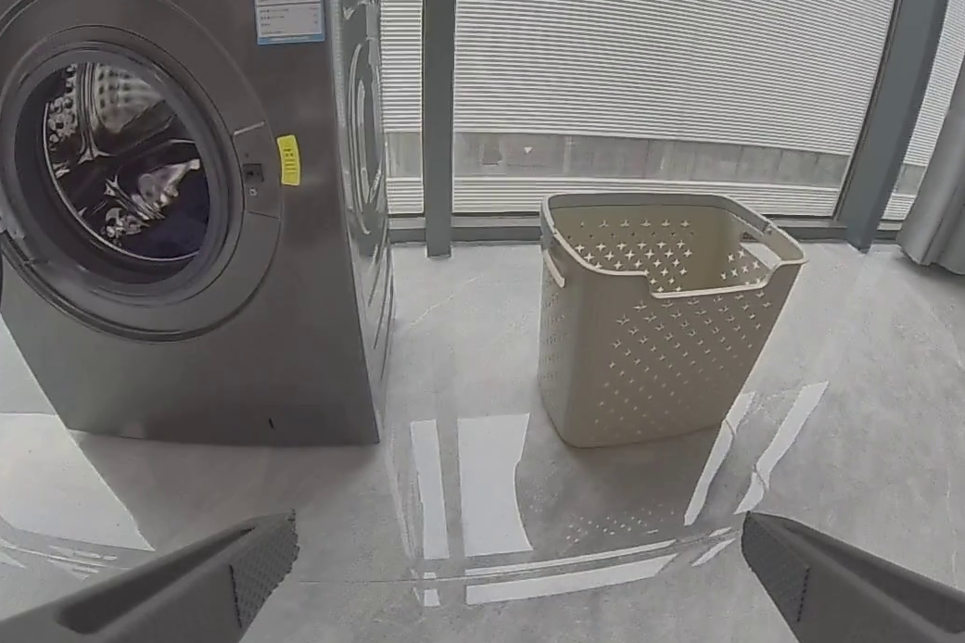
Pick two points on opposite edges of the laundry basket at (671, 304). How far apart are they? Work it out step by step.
True size ≈ 42.6 cm
Opposite edges: (669, 435), (673, 193)
Size in the image = √((673 − 669)² + (435 − 193)²) = 242 px
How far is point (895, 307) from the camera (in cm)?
120.8
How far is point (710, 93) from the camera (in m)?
1.281
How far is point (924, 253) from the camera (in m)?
1.378
